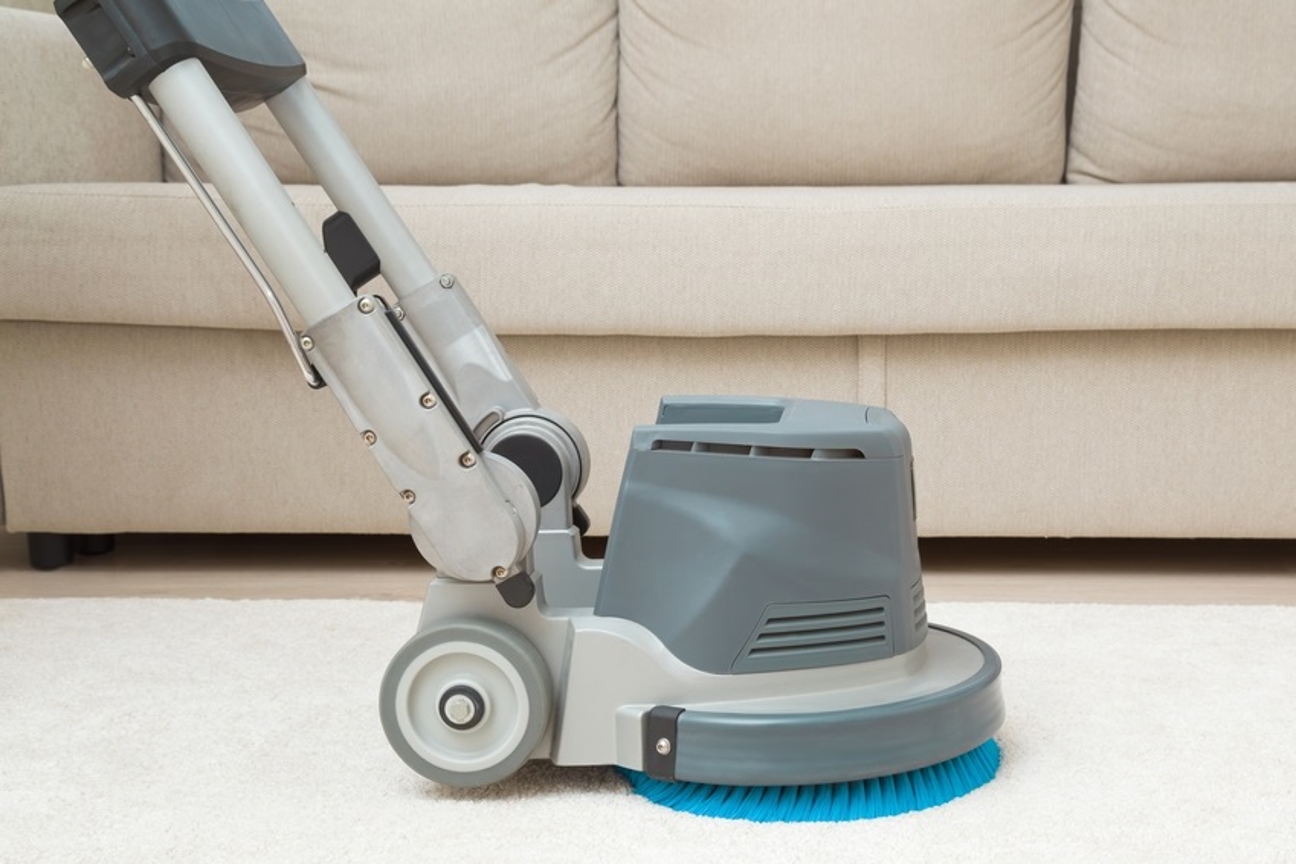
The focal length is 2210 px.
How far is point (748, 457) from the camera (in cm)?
205.5
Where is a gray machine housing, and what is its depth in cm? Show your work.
Location: (768, 535)
Edges: (615, 522), (915, 547)
Apparent span = sqrt((915 - 615)^2 + (547 - 522)^2) = 301 px
True span: about 28.1 cm
Distance from the camera = focal length * true span / apparent span = 2210 * 28.1 / 301 = 206.3 cm
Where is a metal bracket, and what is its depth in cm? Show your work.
Location: (426, 449)
Edges: (332, 315), (512, 574)
Apparent span = sqrt((512 - 332)^2 + (574 - 315)^2) = 315 px
True span: about 28.5 cm
Distance from the camera = focal length * true span / apparent span = 2210 * 28.5 / 315 = 200.0 cm
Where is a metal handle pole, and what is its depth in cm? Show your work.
Location: (251, 191)
Edges: (168, 69), (333, 313)
Apparent span = sqrt((333 - 168)^2 + (313 - 69)^2) = 295 px
True span: about 26.1 cm
Distance from the camera = focal length * true span / apparent span = 2210 * 26.1 / 295 = 195.5 cm
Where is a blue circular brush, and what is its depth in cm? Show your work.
Location: (828, 794)
Edges: (638, 794), (996, 773)
Apparent span = sqrt((996 - 638)^2 + (794 - 773)^2) = 359 px
True span: about 33.6 cm
Distance from the camera = focal length * true span / apparent span = 2210 * 33.6 / 359 = 206.8 cm
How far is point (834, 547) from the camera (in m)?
2.068
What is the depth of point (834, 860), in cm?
196.2
